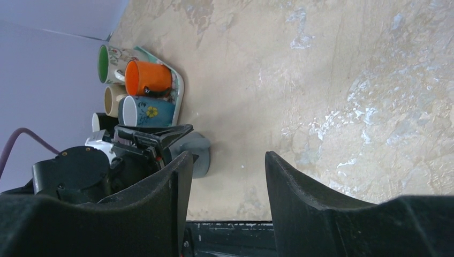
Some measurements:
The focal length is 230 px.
What is the camera-frame offset (left/right, up/down, forward/back) of the orange mug near (147, 77) relative to the yellow flower near (152, 111)? I need it in centimeters. -> 1.5 to the left, 7.7 up, 1.1 forward
Is the width of the orange mug over 20 centimetres? (yes/no) -> No.
